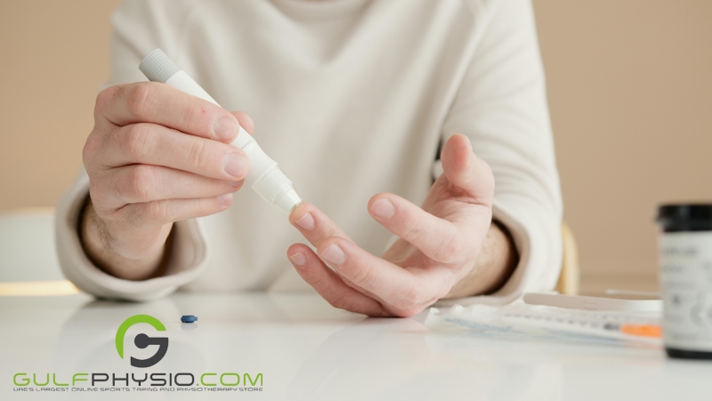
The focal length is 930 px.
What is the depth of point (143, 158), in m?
0.462
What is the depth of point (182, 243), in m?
0.627
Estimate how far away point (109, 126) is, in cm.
48.5
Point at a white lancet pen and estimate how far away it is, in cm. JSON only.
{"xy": [256, 156], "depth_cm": 47.7}
